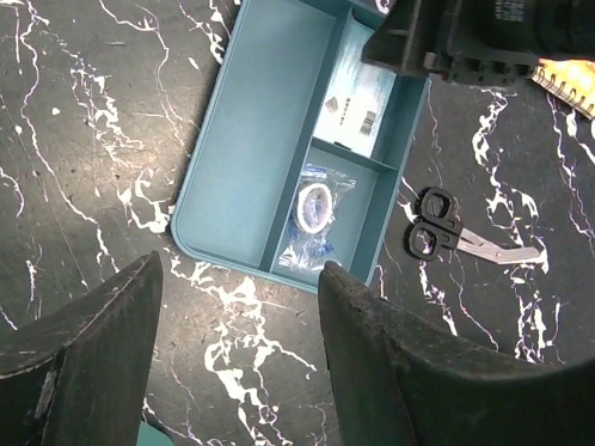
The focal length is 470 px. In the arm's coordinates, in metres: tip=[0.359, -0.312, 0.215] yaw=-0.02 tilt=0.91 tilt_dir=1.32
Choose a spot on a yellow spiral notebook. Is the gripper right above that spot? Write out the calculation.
Yellow spiral notebook: pixel (588, 86)
Spot straight below the gripper: (163, 237)
Gap right in the image ≈ 0.381 m
Gap up in the image ≈ 0.137 m
Image right, in the arm's axes = (cos(yaw), sin(yaw)) = (cos(-0.02), sin(-0.02)) = (1.000, -0.020)
Image up, in the arm's axes = (-sin(yaw), cos(yaw)) = (0.020, 1.000)
Move = gap right × image right + gap up × image up = 0.381 × (1.000, -0.020) + 0.137 × (0.020, 1.000) = (0.384, 0.129) m
New position = tip + move = (0.359, -0.312) + (0.384, 0.129) = (0.743, -0.183) m
Length of the move = √(0.384² + 0.129²) = 0.405 m
Lined up (within 0.02 m)? 0.405 ≥ 0.02, so no
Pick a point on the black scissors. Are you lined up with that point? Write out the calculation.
Black scissors: pixel (439, 225)
Spot straight below the gripper: (163, 237)
Gap right in the image ≈ 0.231 m
Gap up in the image ≈ 0.010 m
Image right, in the arm's axes = (cos(yaw), sin(yaw)) = (cos(-0.02), sin(-0.02)) = (1.000, -0.020)
Image up, in the arm's axes = (-sin(yaw), cos(yaw)) = (0.020, 1.000)
Move = gap right × image right + gap up × image up = 0.231 × (1.000, -0.020) + 0.010 × (0.020, 1.000) = (0.231, 0.005) m
New position = tip + move = (0.359, -0.312) + (0.231, 0.005) = (0.590, -0.307) m
Length of the move = √(0.231² + 0.005²) = 0.231 m
Lined up (within 0.02 m)? 0.231 ≥ 0.02, so no
